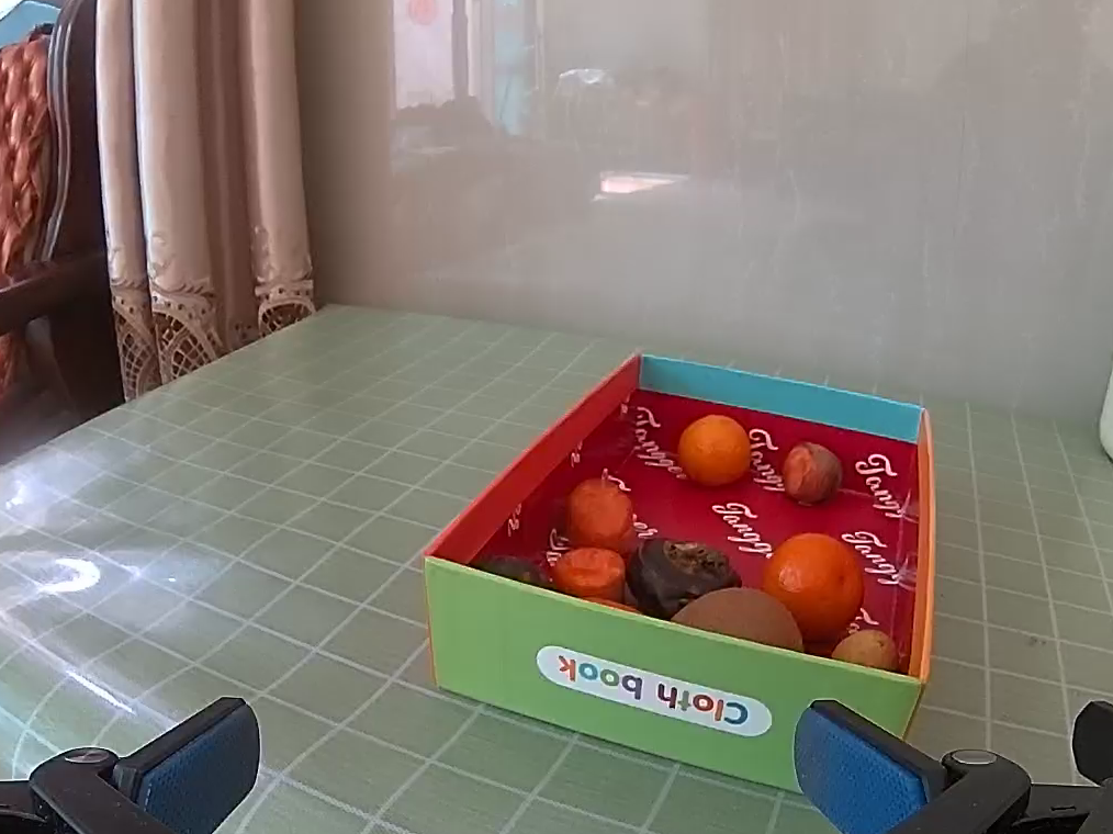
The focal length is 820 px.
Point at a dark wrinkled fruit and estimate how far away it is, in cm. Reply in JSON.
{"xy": [667, 575], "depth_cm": 31.7}
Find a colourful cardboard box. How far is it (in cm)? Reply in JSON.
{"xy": [704, 699], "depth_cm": 24.5}
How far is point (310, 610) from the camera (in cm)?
33.9
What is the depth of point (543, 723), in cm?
28.1
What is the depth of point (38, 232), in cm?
75.8
